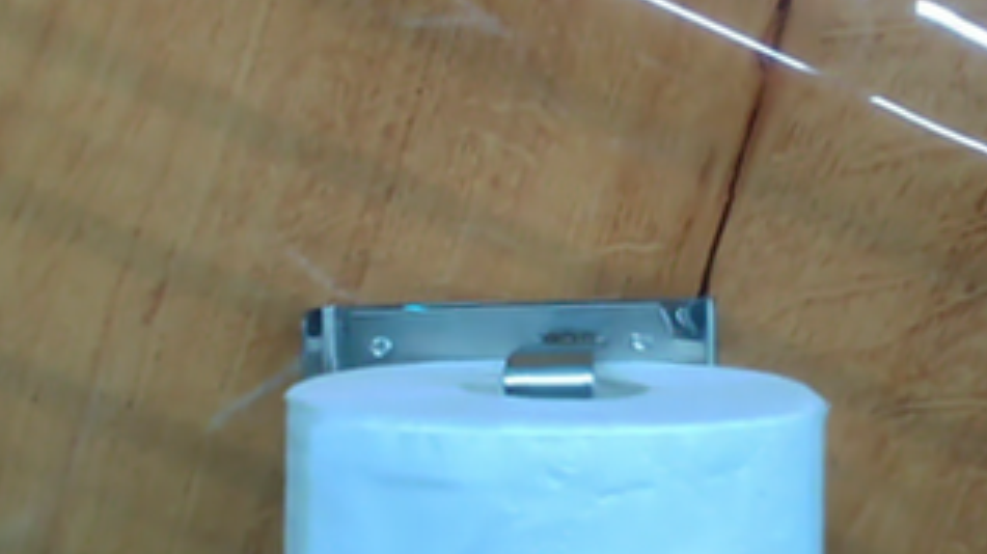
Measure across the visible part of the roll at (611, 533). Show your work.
True size ≈ 10.0 cm
Opposite edges: (288, 528), (824, 537)
Apparent size = √((824 − 288)² + (537 − 528)²) = 536 px
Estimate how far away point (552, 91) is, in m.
0.36
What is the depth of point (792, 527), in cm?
25.7
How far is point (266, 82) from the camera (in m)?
0.35
